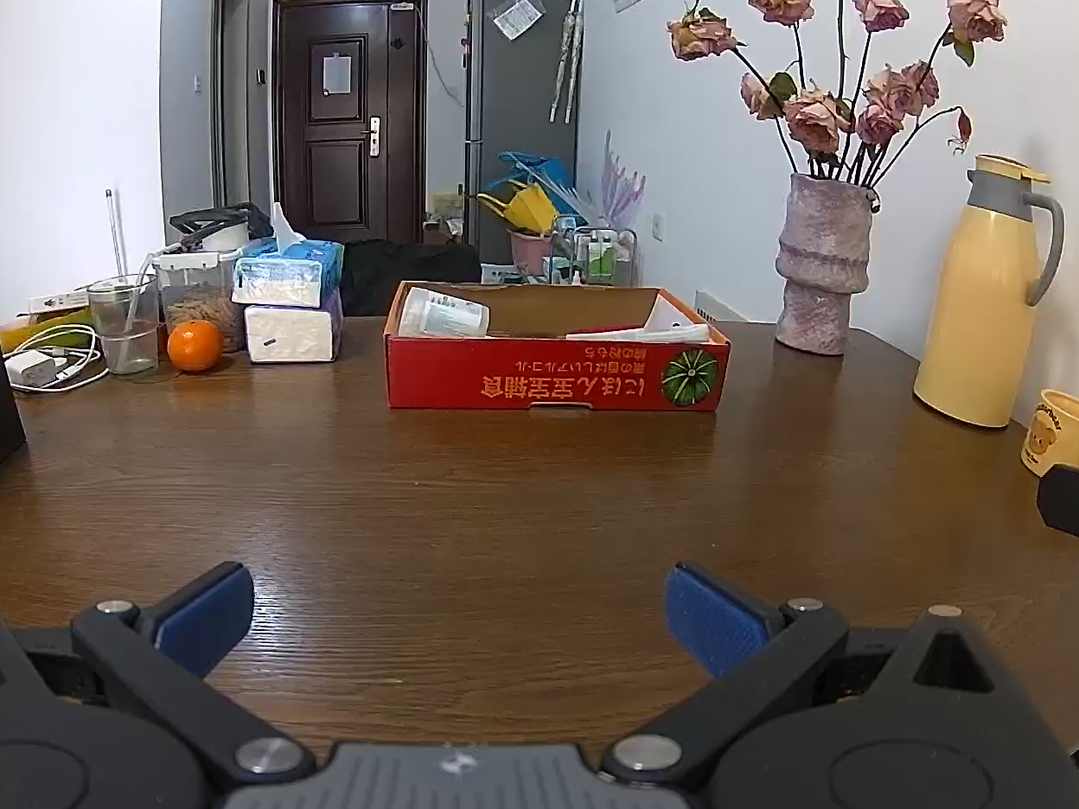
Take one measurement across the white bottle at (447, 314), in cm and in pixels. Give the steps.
Actual size ≈ 8.5 cm
Opposite edges: (400, 311), (488, 318)
Size in the image = √((488 - 400)² + (318 - 311)²) = 88 px
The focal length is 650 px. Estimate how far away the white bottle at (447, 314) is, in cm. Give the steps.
Distance = focal length · actual size / size in the image = 650 · 8.5 / 88 = 62.8 cm
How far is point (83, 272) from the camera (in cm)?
265.6
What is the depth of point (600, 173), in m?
2.700
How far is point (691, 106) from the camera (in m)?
1.732
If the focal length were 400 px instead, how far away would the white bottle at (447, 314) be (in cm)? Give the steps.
Distance = focal length · actual size / size in the image = 400 · 8.5 / 88 = 38.6 cm
